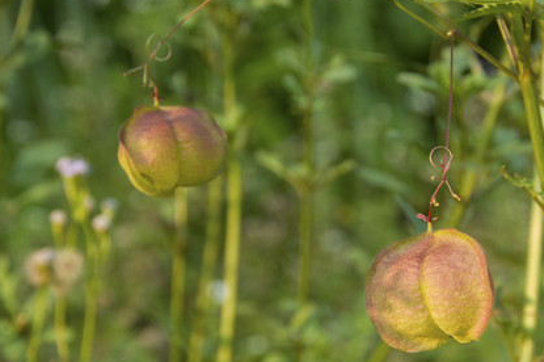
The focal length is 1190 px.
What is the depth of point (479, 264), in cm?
25.9
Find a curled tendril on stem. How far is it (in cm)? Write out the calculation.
Pixel: (445, 147)
Opposite edges: (433, 221), (455, 32)
Span in the image = √((455 - 433)² + (221 - 32)²) = 190 px
Actual span ≈ 4.4 cm
Distance from the camera = focal length · actual span / span in the image = 1190 · 4.4 / 190 = 27.6 cm
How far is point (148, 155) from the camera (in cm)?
28.8
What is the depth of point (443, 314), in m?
0.259
